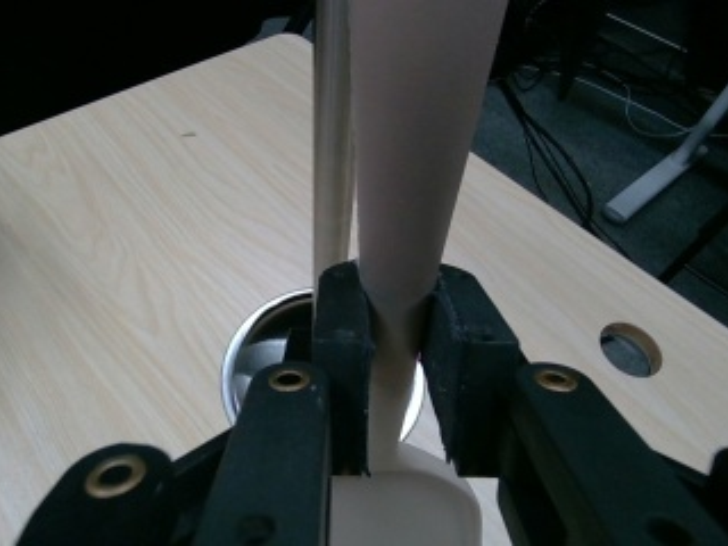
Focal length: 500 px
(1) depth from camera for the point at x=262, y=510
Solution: About 5.0 centimeters
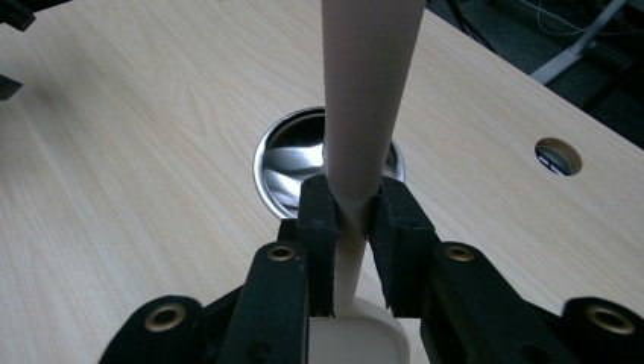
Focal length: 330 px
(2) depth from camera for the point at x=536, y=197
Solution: About 32.1 centimeters
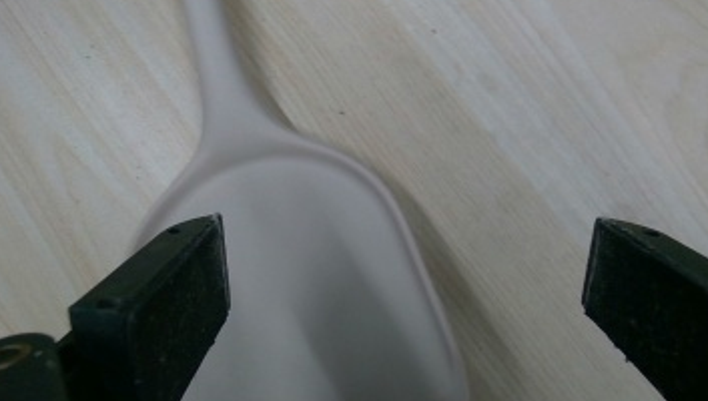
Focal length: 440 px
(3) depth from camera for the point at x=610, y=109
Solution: About 14.5 centimeters
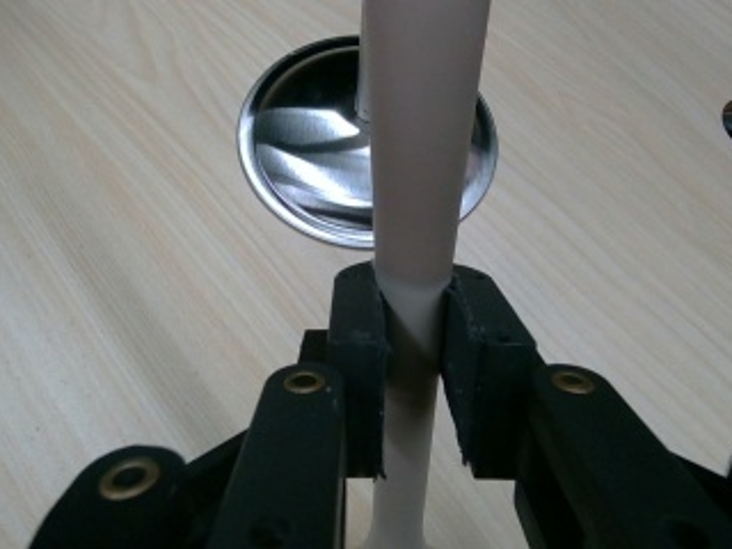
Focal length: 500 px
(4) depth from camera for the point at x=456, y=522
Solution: About 21.3 centimeters
